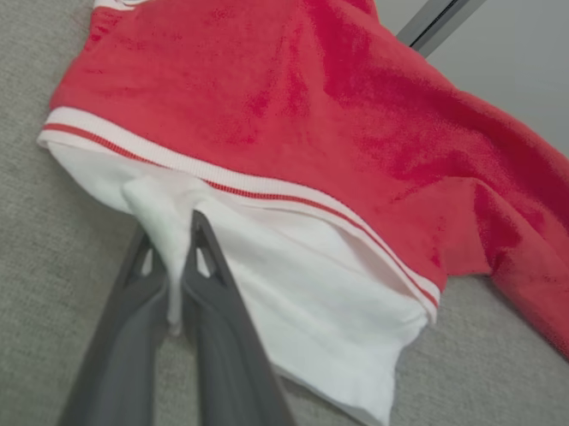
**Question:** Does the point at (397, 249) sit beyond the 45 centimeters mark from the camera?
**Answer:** Nope.

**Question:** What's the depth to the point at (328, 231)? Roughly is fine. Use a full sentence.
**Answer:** Seen from the camera, the point at (328, 231) lies at a depth of 16 centimeters.

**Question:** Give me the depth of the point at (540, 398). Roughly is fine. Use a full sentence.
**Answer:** The point at (540, 398) is at a depth of 21 centimeters.

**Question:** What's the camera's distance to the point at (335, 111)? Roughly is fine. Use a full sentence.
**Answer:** The distance between the lens and the point at (335, 111) is 23 centimeters.

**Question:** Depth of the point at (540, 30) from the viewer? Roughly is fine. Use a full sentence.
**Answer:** In camera coordinates, the point at (540, 30) has a depth of 69 centimeters.

